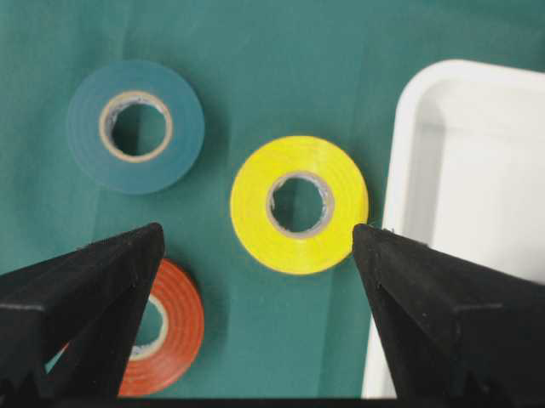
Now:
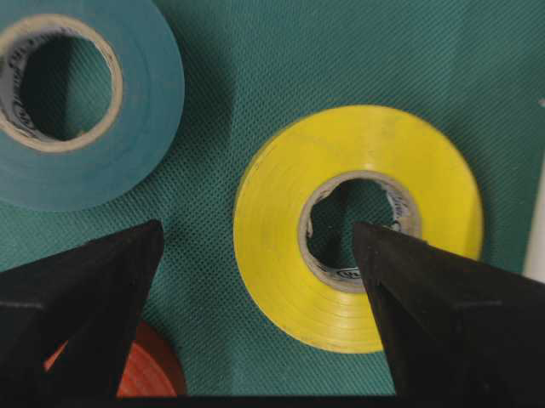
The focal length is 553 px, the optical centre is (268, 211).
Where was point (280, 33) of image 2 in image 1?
[255, 98]
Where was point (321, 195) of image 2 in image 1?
[277, 185]
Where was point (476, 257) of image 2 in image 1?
[365, 219]
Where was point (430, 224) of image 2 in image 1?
[338, 201]
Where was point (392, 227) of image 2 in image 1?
[321, 205]
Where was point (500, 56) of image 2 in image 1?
[379, 109]
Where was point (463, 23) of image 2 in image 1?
[357, 92]
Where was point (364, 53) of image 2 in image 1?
[302, 108]
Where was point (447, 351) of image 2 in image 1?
on the gripper
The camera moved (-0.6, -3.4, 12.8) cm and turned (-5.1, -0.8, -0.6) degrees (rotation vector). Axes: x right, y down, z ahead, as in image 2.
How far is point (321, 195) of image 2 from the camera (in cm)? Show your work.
Match in image 1: (277, 185)
Lens distortion: small
With the camera's turn undone = (277, 185) rotated by (5.1, 0.8, 0.6) degrees = (285, 135)
Parallax in y = 135 − 195 = -60 px
Pixels from centre = 135 − 211 = -76 px
Depth = (focal length × move down − pixels from centre × move ahead) / parallax = (553 × (-3.4) − (-76) × 12.8) / (-60) = (-1880.2 − (-972.8)) / (-60) = -907.4 / (-60) = 15.1 cm
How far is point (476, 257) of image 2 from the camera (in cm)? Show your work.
Match in image 1: (365, 219)
Lens distortion: small
With the camera's turn undone = (365, 219) rotated by (5.1, 0.8, 0.6) degrees = (373, 171)
Parallax in x = 373 − 476 = -103 px
Pixels from centre = 373 − 268 = 105 px
Depth = (focal length × move right − pixels from centre × move ahead) / parallax = (553 × (-0.6) − 105 × 12.8) / (-103) = (-331.8 − 1344) / (-103) = -1675.8 / (-103) = 16.3 cm
